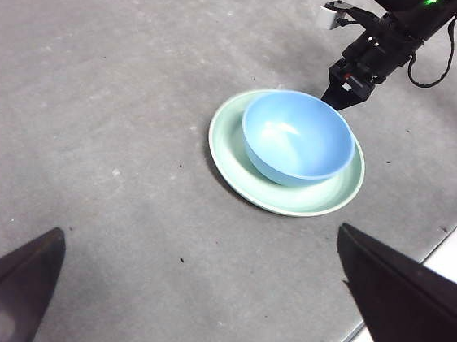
Operator: whats the distance gripper tips -> the bowl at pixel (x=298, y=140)
Robot: roughly 0.41 metres
